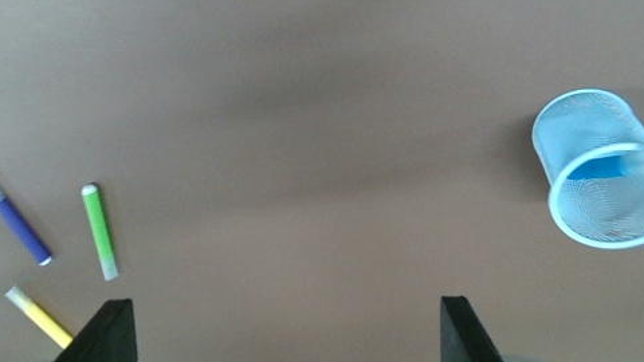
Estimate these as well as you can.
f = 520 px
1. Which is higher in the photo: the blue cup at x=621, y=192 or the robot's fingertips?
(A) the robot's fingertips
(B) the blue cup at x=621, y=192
(B)
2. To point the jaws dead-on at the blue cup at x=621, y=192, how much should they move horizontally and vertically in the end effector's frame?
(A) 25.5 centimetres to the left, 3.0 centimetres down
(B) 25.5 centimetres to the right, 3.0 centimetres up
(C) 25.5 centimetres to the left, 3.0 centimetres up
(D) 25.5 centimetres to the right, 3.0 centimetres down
(D)
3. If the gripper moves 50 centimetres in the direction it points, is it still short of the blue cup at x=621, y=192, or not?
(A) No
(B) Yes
(A)
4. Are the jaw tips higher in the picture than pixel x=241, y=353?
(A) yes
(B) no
(A)
